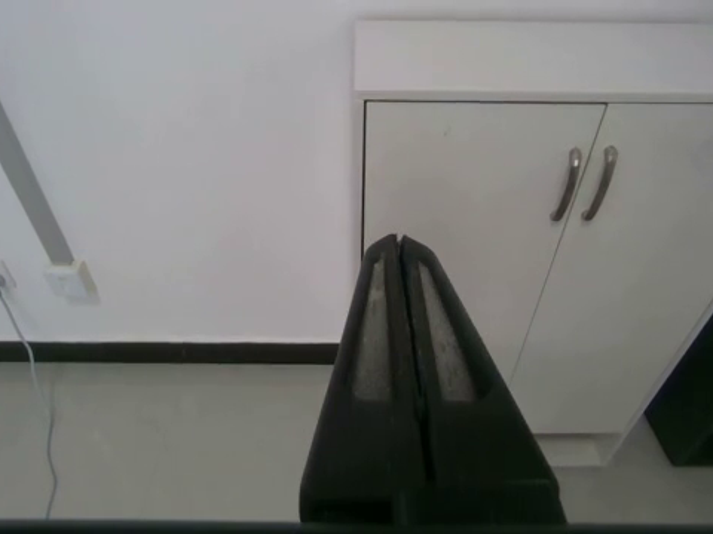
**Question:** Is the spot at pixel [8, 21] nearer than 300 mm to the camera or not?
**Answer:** No.

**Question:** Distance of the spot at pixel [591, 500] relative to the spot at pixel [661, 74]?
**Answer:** 792 mm.

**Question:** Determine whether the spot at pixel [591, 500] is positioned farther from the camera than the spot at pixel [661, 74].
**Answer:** Yes.

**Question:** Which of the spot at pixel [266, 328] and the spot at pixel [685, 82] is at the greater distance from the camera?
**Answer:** The spot at pixel [266, 328].

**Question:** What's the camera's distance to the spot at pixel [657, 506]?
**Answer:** 920 mm.

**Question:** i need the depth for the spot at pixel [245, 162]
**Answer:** 806 mm.

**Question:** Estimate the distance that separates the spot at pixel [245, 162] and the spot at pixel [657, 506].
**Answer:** 1001 mm.

